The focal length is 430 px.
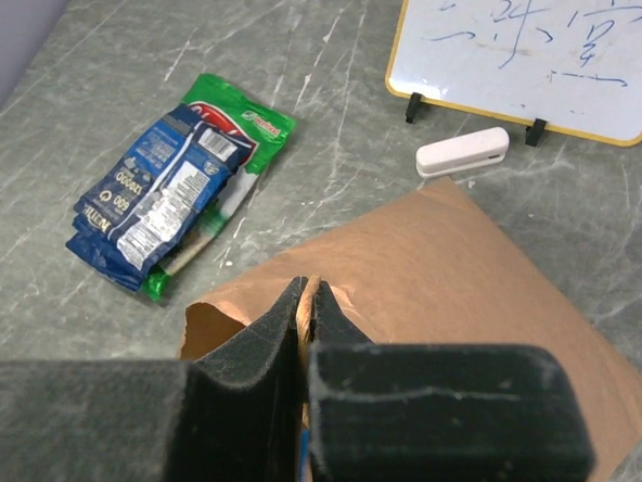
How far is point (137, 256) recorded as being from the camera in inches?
20.46

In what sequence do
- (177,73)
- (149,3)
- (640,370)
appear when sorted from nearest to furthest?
(640,370), (177,73), (149,3)

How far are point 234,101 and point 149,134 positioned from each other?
0.404 feet

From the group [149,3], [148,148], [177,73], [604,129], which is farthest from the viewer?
[149,3]

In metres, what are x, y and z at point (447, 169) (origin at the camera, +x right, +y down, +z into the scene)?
(0.151, -0.085, 0.506)

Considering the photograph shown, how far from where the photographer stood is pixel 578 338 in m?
0.420

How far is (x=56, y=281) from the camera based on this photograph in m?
0.593

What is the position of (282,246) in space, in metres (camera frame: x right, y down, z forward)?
(-0.048, 0.007, 0.538)

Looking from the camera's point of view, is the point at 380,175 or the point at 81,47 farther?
the point at 81,47

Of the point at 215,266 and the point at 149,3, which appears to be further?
the point at 149,3

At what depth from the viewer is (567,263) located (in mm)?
462

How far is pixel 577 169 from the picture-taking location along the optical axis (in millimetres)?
488

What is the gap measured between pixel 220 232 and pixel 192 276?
0.066 metres

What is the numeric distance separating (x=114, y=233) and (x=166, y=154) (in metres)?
0.120

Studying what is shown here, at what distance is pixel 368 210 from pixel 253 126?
192 mm

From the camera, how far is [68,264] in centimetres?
59.8

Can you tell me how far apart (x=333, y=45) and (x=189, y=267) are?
374mm

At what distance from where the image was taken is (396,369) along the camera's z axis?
0.129 feet

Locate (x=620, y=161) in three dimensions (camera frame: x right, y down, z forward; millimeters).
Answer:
(346, -92, 481)

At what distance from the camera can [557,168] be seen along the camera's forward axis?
494 mm

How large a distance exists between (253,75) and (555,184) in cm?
43.6

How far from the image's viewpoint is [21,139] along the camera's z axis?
0.687 metres

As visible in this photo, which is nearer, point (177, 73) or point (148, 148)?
point (148, 148)
